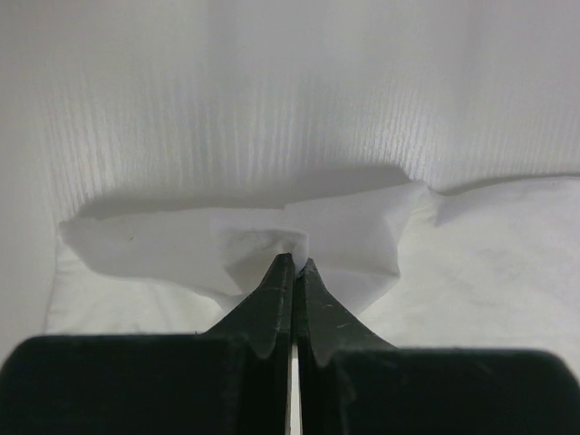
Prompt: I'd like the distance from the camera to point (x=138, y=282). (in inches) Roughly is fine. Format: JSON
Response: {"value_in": 9}

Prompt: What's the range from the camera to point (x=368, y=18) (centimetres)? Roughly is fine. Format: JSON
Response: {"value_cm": 19}

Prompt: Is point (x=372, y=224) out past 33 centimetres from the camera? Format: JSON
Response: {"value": false}

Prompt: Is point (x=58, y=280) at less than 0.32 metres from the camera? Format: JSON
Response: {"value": true}

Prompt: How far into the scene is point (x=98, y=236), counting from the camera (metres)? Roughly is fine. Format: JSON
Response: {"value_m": 0.22}

